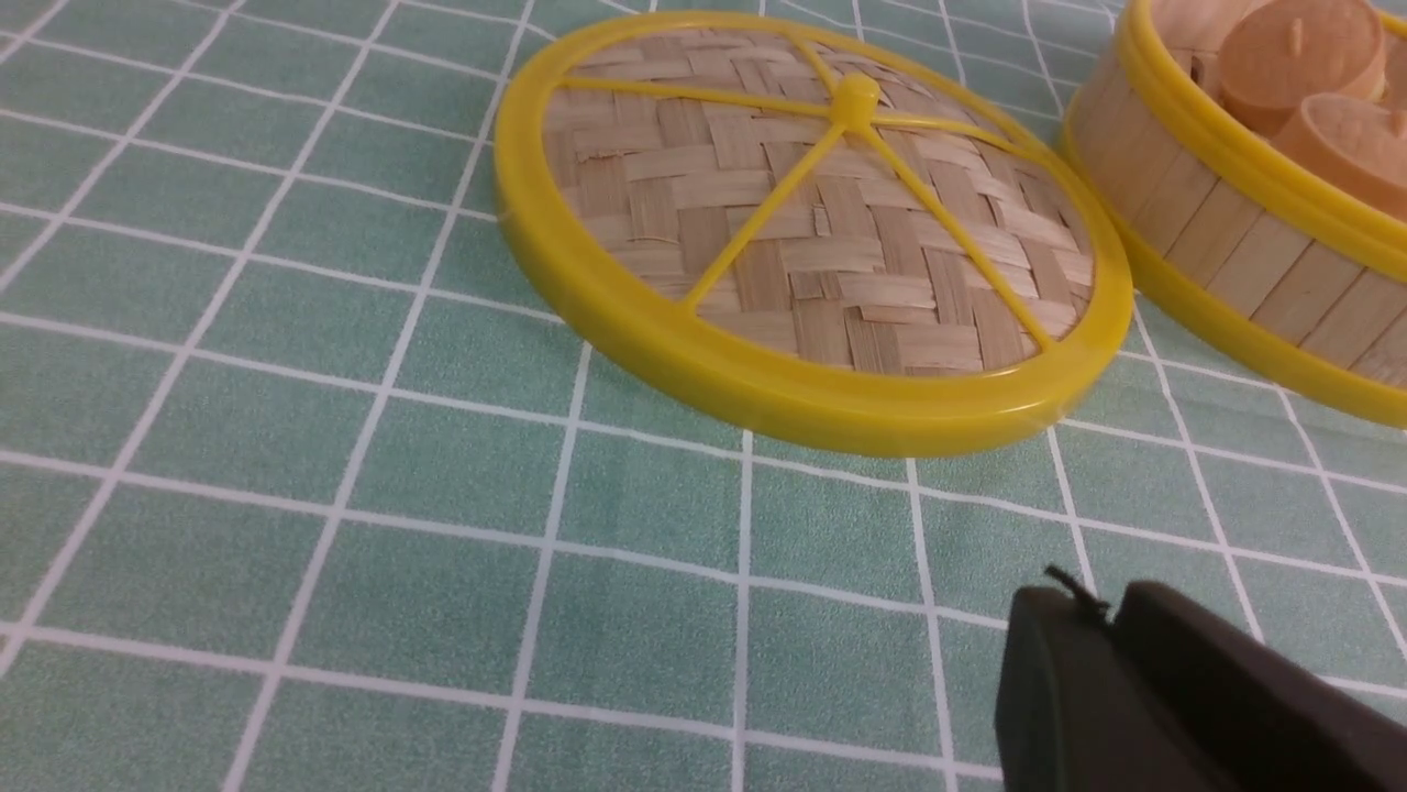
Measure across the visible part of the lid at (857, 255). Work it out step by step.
True size ≈ 20.4 cm
Opposite edges: (496, 125), (1118, 349)
Size in the image = √((1118 - 496)² + (349 - 125)²) = 661 px
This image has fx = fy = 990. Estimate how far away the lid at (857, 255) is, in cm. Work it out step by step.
Depth = focal length · true size / size in the image = 990 · 20.4 / 661 = 30.6 cm
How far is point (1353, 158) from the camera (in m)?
0.33
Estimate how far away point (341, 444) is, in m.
0.23
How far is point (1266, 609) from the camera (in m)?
0.27
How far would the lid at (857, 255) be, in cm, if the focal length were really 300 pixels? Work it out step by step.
Depth = focal length · true size / size in the image = 300 · 20.4 / 661 = 9.3 cm
